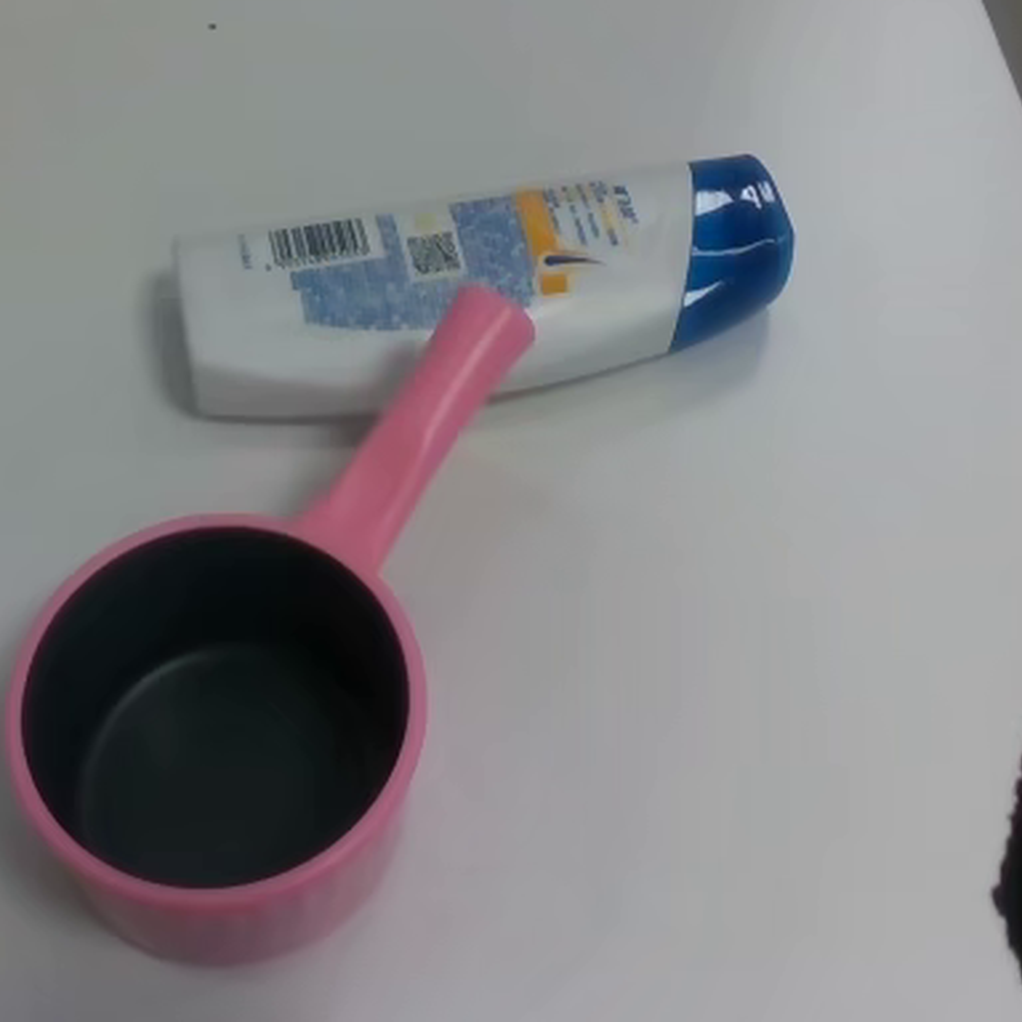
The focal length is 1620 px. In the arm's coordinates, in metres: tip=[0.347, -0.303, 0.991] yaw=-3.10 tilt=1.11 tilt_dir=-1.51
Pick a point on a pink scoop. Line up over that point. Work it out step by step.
Pink scoop: at (203, 916)
Going straight down, the gripper lands: below the image
Offset right in the image ≈ -0.028 m
Offset up in the image ≈ 0.073 m
Image right, in the arm's axes = (cos(yaw), sin(yaw)) = (cos(-3.10), sin(-3.10)) = (-0.999, -0.042)
Image up, in the arm's axes = (-sin(yaw), cos(yaw)) = (0.042, -0.999)
Move = offset right · image right + offset up · image up = -0.028 · (-0.999, -0.042) + 0.073 · (0.042, -0.999) = (0.031, -0.072) m
Goal = tip + move = (0.347, -0.303) + (0.031, -0.072) = (0.378, -0.375) m
Length of the move = √(0.031² + (-0.072)²) = 0.078 m
Lined up to begin with (within 0.02 m)? 0.078 ≥ 0.02, so no
